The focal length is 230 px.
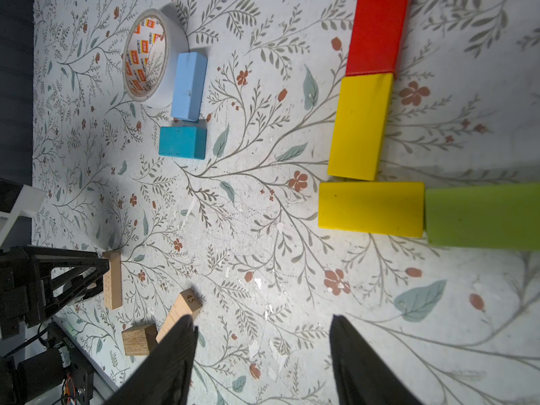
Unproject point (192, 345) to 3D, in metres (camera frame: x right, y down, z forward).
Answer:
(-0.032, 0.055, 0.094)

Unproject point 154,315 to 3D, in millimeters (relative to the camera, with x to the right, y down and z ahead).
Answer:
(-151, 138, 295)

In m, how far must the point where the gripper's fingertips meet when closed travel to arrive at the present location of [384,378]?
0.05

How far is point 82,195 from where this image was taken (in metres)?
0.40

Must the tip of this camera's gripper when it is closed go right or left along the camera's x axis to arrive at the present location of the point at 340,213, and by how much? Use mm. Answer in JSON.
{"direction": "right", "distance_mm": 49}

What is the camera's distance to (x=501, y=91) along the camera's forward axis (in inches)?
4.86

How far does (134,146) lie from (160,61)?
0.11m

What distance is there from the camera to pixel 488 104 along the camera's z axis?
12.6 centimetres

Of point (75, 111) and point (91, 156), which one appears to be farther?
point (75, 111)

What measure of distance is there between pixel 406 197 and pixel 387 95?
0.191 ft

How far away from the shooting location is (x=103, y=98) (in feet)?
1.15

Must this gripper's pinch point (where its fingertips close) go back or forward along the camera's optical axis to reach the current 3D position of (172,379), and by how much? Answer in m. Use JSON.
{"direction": "back", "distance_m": 0.019}

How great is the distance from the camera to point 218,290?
236 mm

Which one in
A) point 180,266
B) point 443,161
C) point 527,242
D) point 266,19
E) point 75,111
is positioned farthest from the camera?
point 75,111

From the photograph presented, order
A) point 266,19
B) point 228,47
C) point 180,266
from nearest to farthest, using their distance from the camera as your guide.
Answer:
point 266,19 < point 228,47 < point 180,266

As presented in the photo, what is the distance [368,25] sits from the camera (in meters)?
0.14

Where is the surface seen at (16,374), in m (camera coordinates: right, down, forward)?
(-0.423, 0.268, 0.372)

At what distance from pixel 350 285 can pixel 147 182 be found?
266 mm

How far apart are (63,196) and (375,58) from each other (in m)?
0.58

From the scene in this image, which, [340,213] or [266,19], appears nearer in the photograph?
[340,213]

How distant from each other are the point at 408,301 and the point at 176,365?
0.462 feet

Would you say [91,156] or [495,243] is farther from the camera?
[91,156]

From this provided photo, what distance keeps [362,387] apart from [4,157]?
809 millimetres

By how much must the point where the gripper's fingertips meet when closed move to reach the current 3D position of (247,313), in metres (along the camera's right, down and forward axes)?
(-0.020, 0.049, 0.121)

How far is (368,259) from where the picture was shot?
0.530 ft

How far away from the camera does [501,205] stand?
11.6 cm

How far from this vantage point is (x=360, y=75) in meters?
0.14
